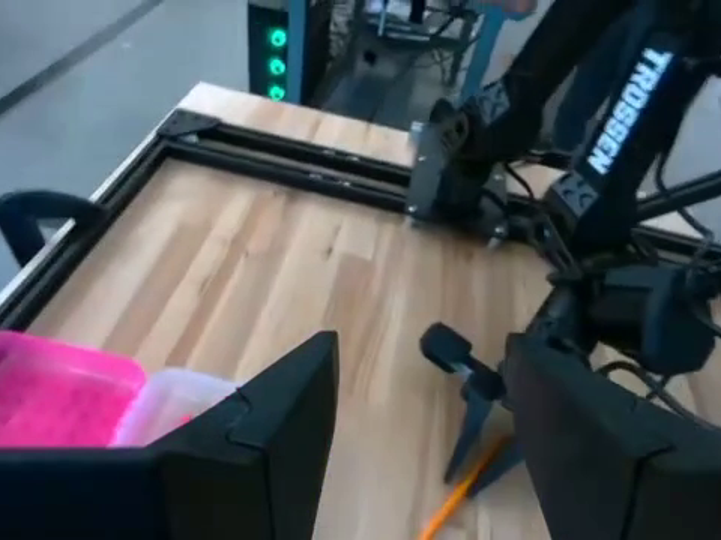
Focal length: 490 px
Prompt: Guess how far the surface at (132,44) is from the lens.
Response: Approximately 259.7 cm

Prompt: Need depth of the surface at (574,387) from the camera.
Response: Approximately 7.5 cm

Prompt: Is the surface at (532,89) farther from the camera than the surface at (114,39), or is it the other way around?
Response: The surface at (114,39)

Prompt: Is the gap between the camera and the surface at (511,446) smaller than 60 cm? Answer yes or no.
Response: Yes

